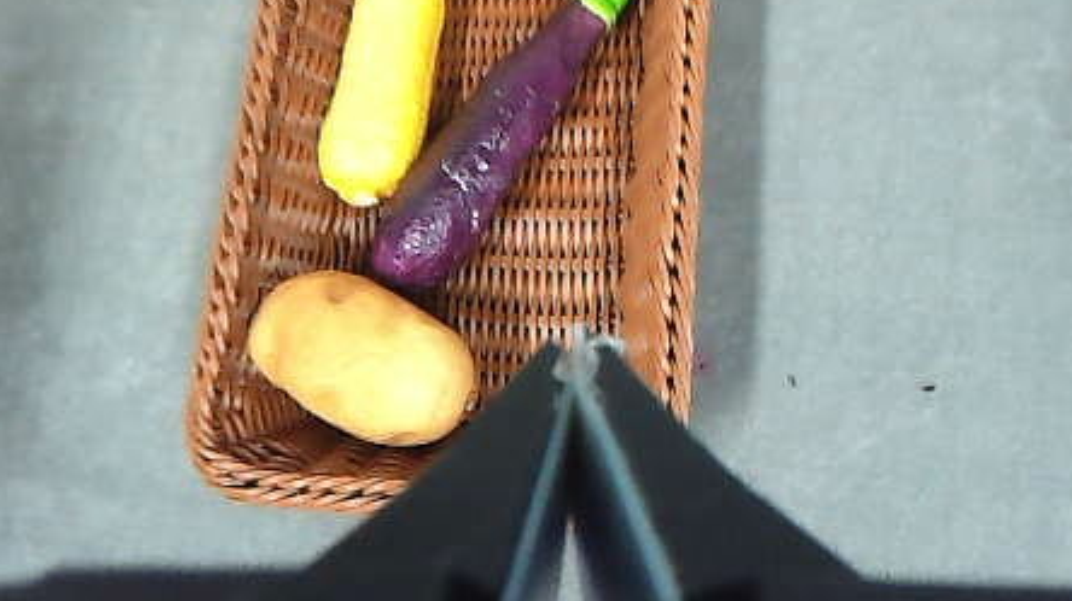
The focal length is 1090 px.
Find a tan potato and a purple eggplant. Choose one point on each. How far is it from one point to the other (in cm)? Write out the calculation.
Tan potato: at (363, 353), depth ~ 40.5 cm
Purple eggplant: at (491, 143), depth ~ 43.9 cm
Gap across the image ~ 9.0 cm
Depth gap = 43.9 - 40.5 = 3.4 cm
Distance = sqrt(gap across the image**2 + depth gap**2) = sqrt(9.0**2 + 3.4**2) = 9.6 cm
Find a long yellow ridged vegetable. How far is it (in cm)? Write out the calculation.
Location: (387, 59)
Edge pixels: (344, 52), (435, 76)
Size in the image = sqrt((435 - 344)**2 + (76 - 52)**2) = 94 px
Physical size ~ 4.0 cm
Depth = focal length * physical size / size in the image = 1090 * 4.0 / 94 = 46.4 cm
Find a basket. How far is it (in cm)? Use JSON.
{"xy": [670, 63], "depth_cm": 43.2}
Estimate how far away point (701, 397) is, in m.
0.448
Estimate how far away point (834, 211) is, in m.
0.463
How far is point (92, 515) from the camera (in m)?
0.480
